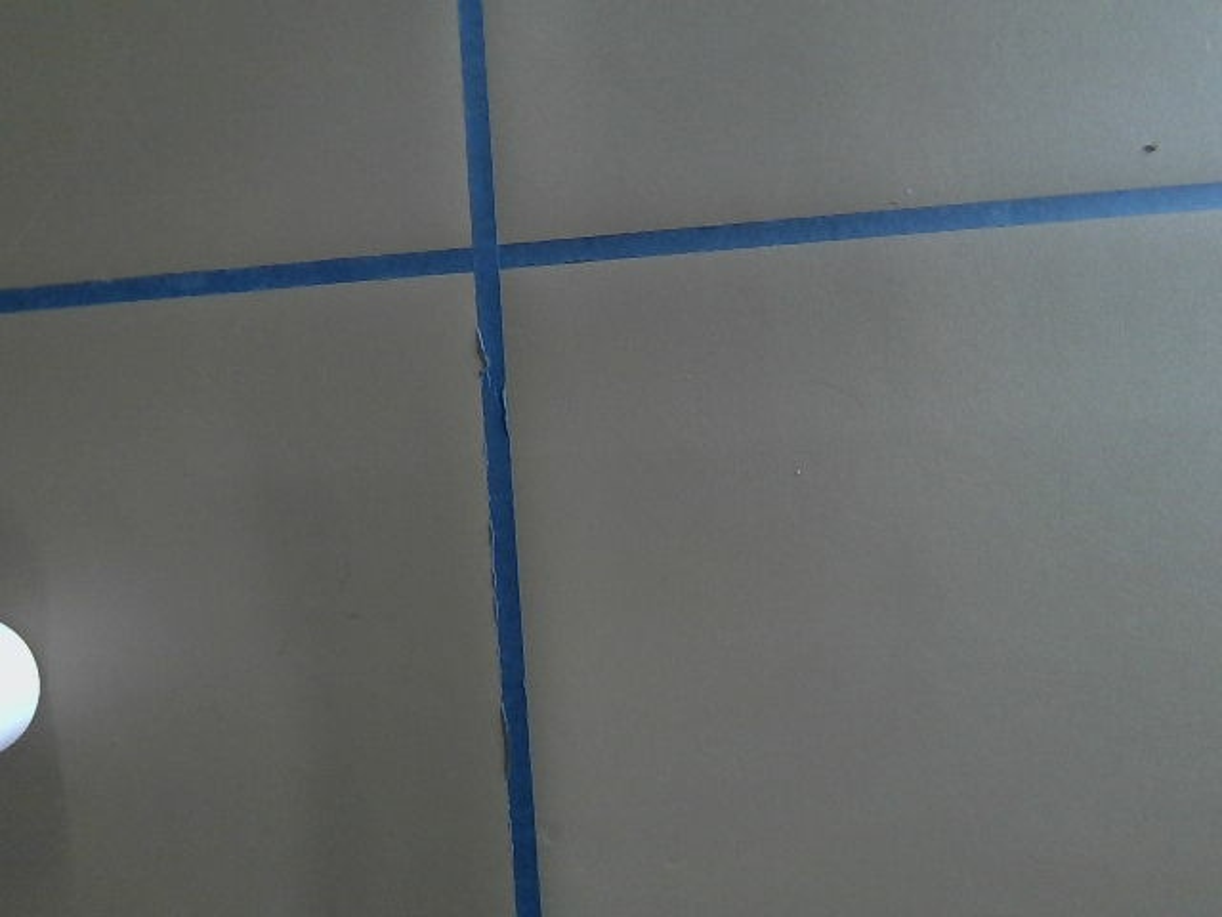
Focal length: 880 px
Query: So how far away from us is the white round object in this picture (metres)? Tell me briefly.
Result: Estimated at 0.342 m.
